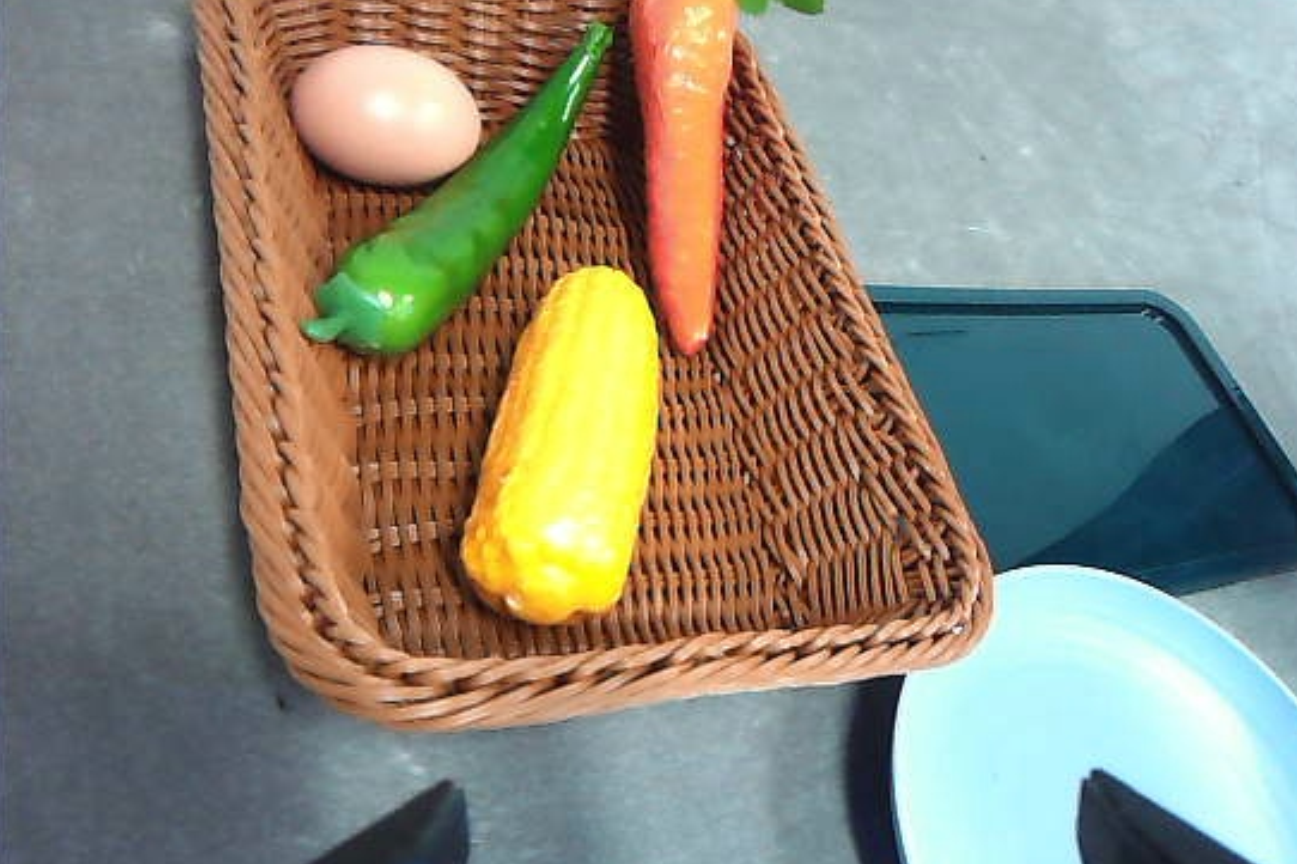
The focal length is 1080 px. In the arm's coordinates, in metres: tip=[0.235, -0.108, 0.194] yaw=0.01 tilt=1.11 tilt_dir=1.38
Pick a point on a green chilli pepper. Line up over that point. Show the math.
Green chilli pepper: at (405, 278)
Where the gripper would land: below the picture
Offset right in the picture ≈ -0.074 m
Offset up in the picture ≈ 0.212 m
Picture right, in the arm's axes = (cos(yaw), sin(yaw)) = (cos(0.01), sin(0.01)) = (1.000, 0.010)
Picture up, in the arm's axes = (-sin(yaw), cos(yaw)) = (-0.010, 1.000)
Move = offset right × picture right + offset up × picture up = -0.074 × (1.000, 0.010) + 0.212 × (-0.010, 1.000) = (-0.076, 0.211) m
Target = tip + move = (0.235, -0.108) + (-0.076, 0.211) = (0.159, 0.103) m
Length of the move = √((-0.076)² + 0.211²) = 0.224 m
Lined up to begin with (within 0.02 m)? 0.224 ≥ 0.02, so no
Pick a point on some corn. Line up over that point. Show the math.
Corn: at (553, 520)
Where the gripper would land: below the picture
Offset right in the picture ≈ -0.020 m
Offset up in the picture ≈ 0.129 m
Picture right, in the arm's axes = (cos(yaw), sin(yaw)) = (cos(0.01), sin(0.01)) = (1.000, 0.010)
Picture up, in the arm's axes = (-sin(yaw), cos(yaw)) = (-0.010, 1.000)
Move = offset right × picture right + offset up × picture up = -0.020 × (1.000, 0.010) + 0.129 × (-0.010, 1.000) = (-0.021, 0.129) m
Target = tip + move = (0.235, -0.108) + (-0.021, 0.129) = (0.214, 0.021) m
Length of the move = √((-0.021)² + 0.129²) = 0.131 m
Lined up to begin with (within 0.02 m)? 0.131 ≥ 0.02, so no
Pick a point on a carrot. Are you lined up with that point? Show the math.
Carrot: at (687, 5)
Where the gripper would land: below the picture
Offset right in the picture ≈ -0.009 m
Offset up in the picture ≈ 0.352 m
Picture right, in the arm's axes = (cos(yaw), sin(yaw)) = (cos(0.01), sin(0.01)) = (1.000, 0.010)
Picture up, in the arm's axes = (-sin(yaw), cos(yaw)) = (-0.010, 1.000)
Move = offset right × picture right + offset up × picture up = -0.009 × (1.000, 0.010) + 0.352 × (-0.010, 1.000) = (-0.013, 0.352) m
Target = tip + move = (0.235, -0.108) + (-0.013, 0.352) = (0.222, 0.244) m
Length of the move = √((-0.013)² + 0.352²) = 0.352 m
Lined up (within 0.02 m)? 0.352 ≥ 0.02, so no
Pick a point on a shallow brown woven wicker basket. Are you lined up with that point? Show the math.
Shallow brown woven wicker basket: at (810, 554)
Where the gripper would land: below the picture
Offset right in the picture ≈ 0.067 m
Offset up in the picture ≈ 0.173 m
Picture right, in the arm's axes = (cos(yaw), sin(yaw)) = (cos(0.01), sin(0.01)) = (1.000, 0.010)
Picture up, in the arm's axes = (-sin(yaw), cos(yaw)) = (-0.010, 1.000)
Move = offset right × picture right + offset up × picture up = 0.067 × (1.000, 0.010) + 0.173 × (-0.010, 1.000) = (0.065, 0.174) m
Target = tip + move = (0.235, -0.108) + (0.065, 0.174) = (0.300, 0.066) m
Length of the move = √(0.065² + 0.174²) = 0.186 m
Lined up (within 0.02 m)? 0.186 ≥ 0.02, so no
